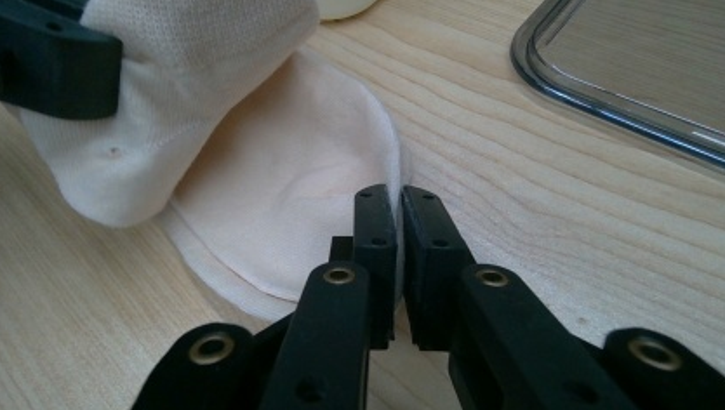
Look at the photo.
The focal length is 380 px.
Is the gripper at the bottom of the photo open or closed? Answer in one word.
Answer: Closed
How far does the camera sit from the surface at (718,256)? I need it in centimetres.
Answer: 10.6 centimeters
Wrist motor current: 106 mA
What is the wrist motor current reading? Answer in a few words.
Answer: 106 mA
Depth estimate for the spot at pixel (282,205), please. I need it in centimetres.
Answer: 11.2 centimeters
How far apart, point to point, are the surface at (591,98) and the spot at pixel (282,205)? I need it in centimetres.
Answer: 11.9 centimeters
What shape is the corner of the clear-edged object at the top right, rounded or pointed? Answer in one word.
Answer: Rounded
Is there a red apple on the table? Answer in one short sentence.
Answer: No, there is no red apple on the table.
